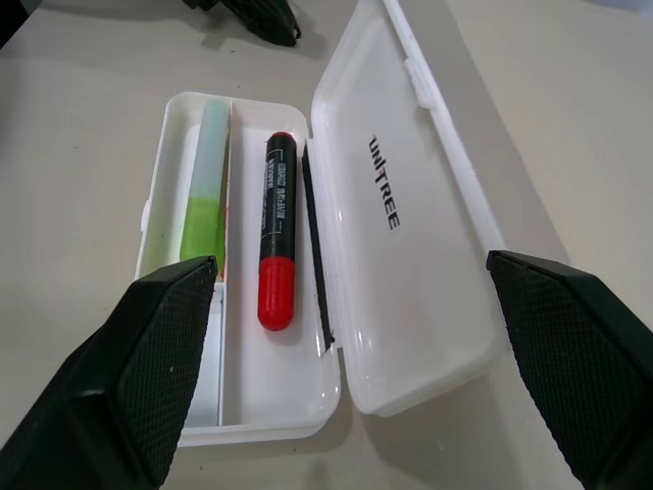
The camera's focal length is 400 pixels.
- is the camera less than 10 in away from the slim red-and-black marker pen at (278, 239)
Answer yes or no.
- yes
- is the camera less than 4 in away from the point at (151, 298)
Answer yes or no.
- yes
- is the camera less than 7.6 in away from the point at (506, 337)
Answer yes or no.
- yes
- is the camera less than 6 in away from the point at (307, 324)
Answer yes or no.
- no
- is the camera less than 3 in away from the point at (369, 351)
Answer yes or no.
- no
